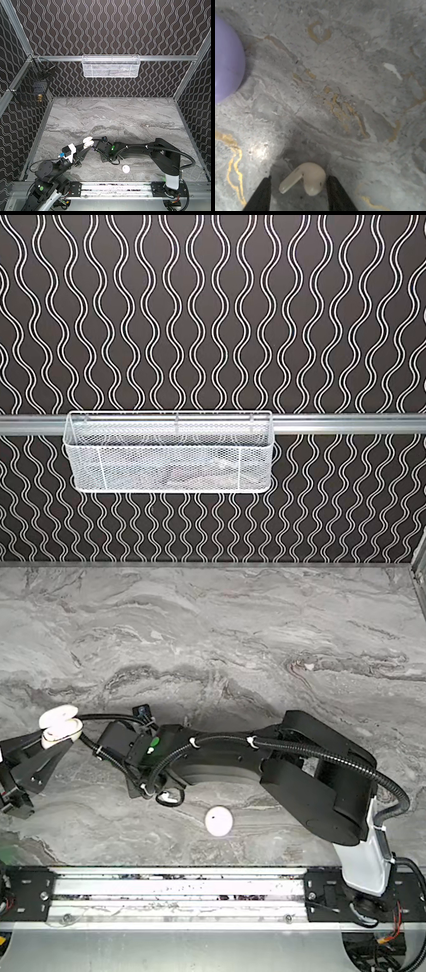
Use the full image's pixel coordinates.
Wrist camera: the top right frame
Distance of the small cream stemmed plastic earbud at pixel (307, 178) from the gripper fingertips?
9 mm in a straight line.

